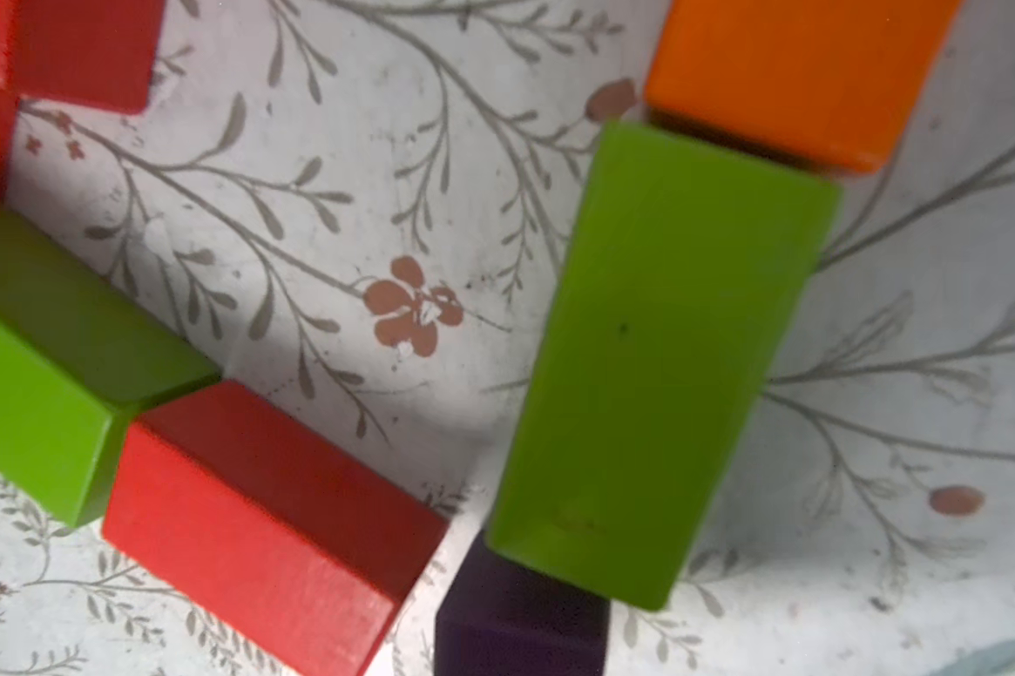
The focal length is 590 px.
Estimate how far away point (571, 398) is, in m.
0.083
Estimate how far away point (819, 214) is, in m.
0.069
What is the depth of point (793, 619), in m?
0.116
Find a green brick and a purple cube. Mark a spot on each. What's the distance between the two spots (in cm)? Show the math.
Green brick: pixel (700, 225), depth ≈ 7.3 cm
Purple cube: pixel (520, 627), depth ≈ 9.6 cm
Gap in the image plane ≈ 5.8 cm
Depth gap = 9.6 - 7.3 = 2.3 cm
Straight-line distance = √(gap in the image plane² + depth gap²) = √(5.8² + 2.3²) = 6.2 cm
